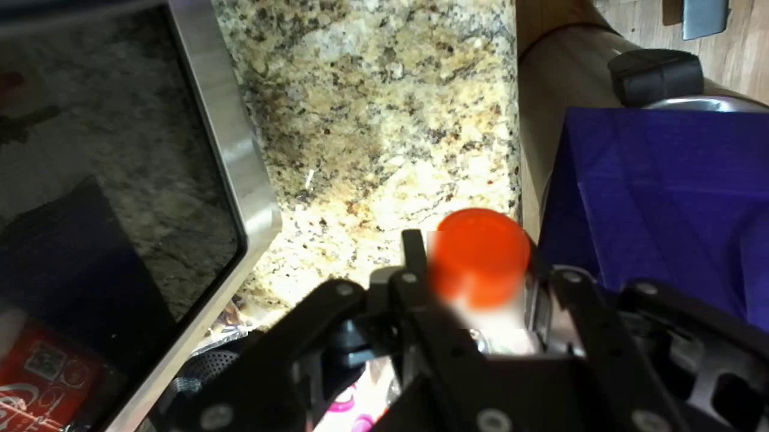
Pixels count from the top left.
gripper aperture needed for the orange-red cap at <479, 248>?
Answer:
about 30 millimeters
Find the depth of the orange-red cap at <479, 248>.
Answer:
about 141 millimeters
